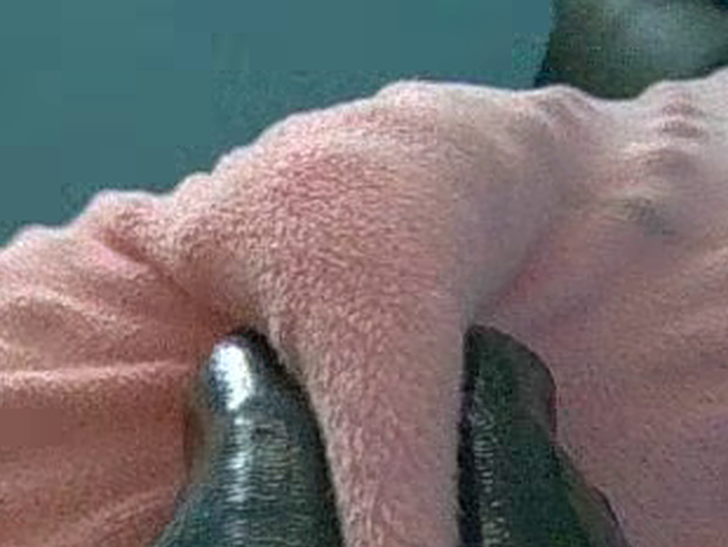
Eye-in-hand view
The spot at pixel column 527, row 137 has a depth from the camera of 125 mm.
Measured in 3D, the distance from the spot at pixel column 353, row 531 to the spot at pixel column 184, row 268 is 52 mm.
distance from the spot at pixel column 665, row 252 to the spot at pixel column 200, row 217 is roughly 59 mm
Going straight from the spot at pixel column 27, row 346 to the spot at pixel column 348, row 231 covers 53 mm.
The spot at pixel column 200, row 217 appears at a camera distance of 106 mm.
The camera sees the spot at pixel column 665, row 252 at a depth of 124 mm.
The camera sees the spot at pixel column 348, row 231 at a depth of 86 mm.
